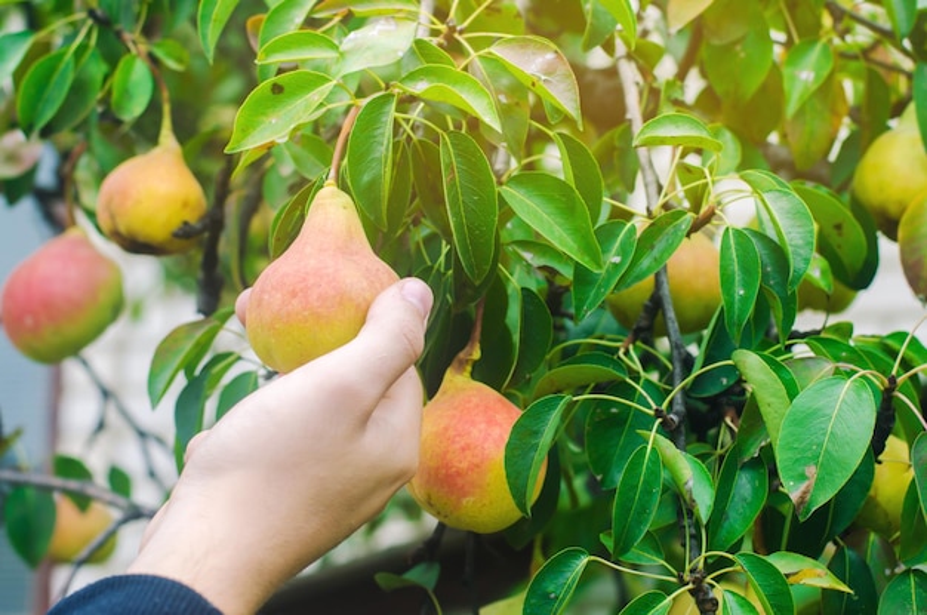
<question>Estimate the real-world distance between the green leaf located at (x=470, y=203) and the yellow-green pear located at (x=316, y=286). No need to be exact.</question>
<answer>around 10 cm</answer>
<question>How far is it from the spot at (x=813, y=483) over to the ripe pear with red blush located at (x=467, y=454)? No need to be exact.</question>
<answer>around 19 cm</answer>
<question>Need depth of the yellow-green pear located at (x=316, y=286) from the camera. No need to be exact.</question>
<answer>around 78 cm</answer>
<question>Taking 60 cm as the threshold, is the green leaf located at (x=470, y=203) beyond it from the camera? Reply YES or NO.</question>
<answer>YES</answer>
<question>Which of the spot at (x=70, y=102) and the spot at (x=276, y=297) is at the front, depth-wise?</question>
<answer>the spot at (x=276, y=297)</answer>
